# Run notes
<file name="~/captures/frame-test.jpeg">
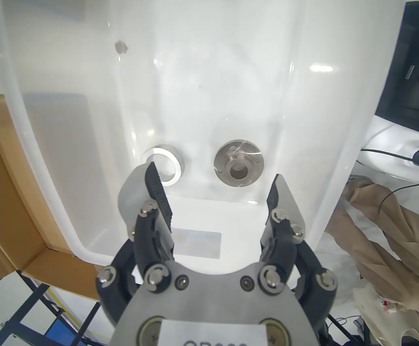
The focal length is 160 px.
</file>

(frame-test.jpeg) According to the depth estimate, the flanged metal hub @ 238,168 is 7 in from the camera.
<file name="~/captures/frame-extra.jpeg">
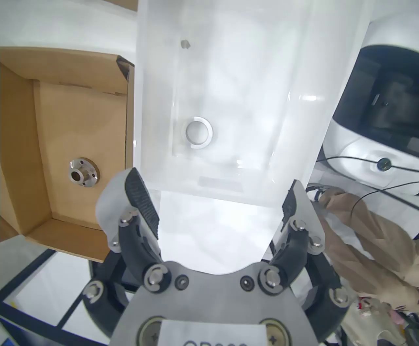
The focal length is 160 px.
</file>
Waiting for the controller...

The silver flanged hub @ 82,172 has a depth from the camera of 11 in.
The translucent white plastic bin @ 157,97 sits 9 in from the camera.
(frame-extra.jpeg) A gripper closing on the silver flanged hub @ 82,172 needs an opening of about 2 in.
